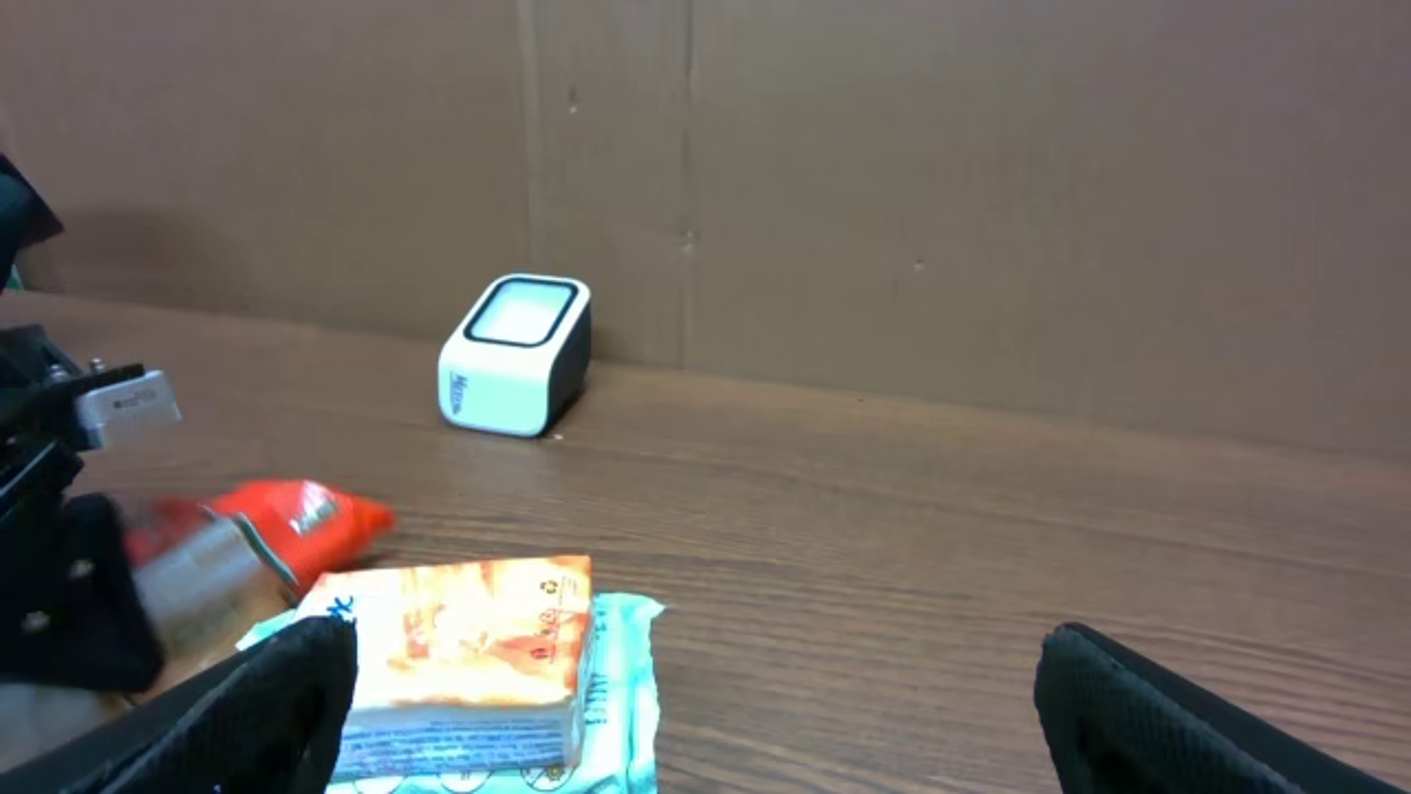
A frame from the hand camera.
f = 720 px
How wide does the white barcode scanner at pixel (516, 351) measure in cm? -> 11.4 cm
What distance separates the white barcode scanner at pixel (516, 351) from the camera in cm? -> 52.2 cm
